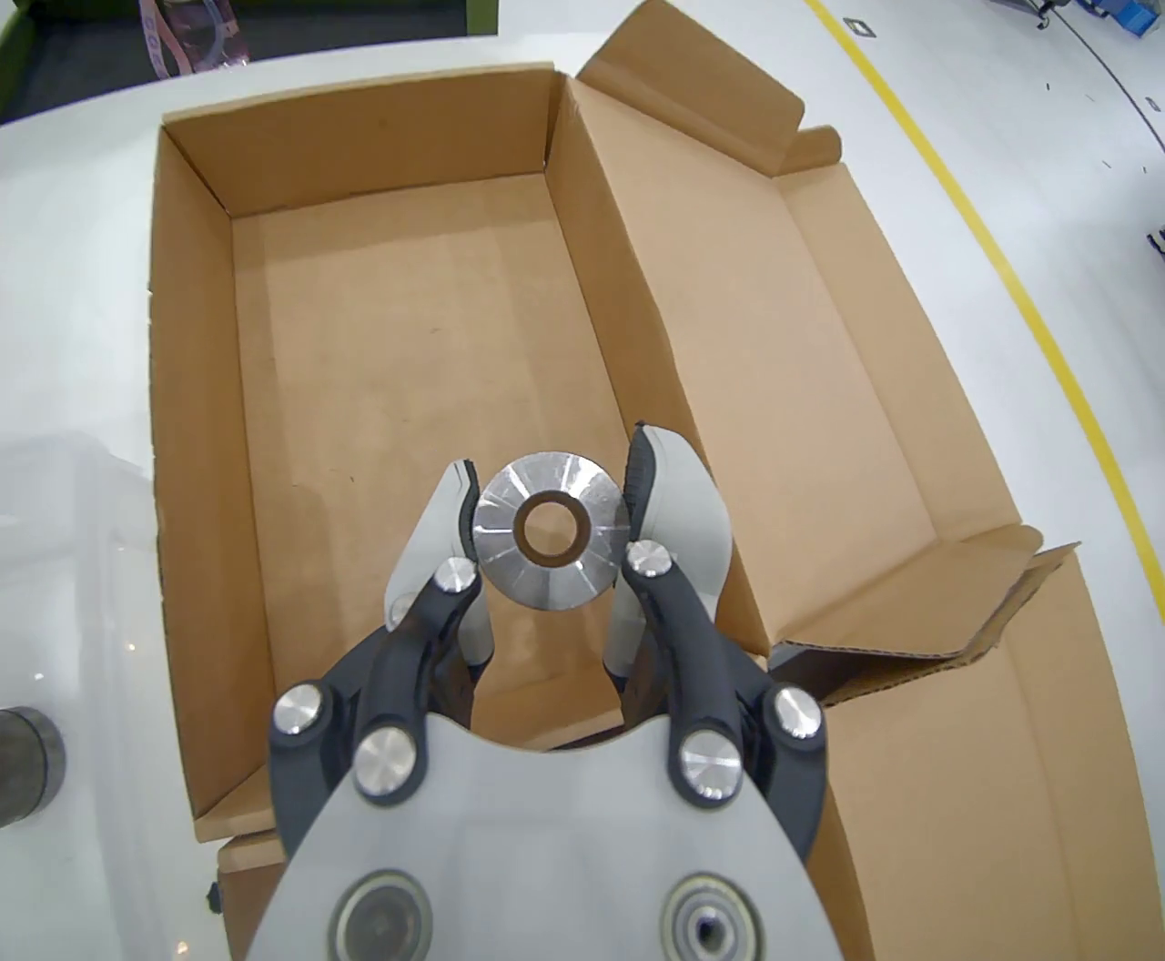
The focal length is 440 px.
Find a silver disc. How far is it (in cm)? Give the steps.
Position in the image: (568, 579)
Endpoints: (550, 451), (550, 609)
Size in the image = 609 - 451 = 158 px
Physical size ≈ 4.0 cm
Distance = focal length × physical size / size in the image = 440 × 4.0 / 158 = 11.1 cm
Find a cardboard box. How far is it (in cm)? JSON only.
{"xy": [394, 278], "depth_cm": 26.2}
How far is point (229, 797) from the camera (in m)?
0.15
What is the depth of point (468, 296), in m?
0.26
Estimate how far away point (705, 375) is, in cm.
19.7
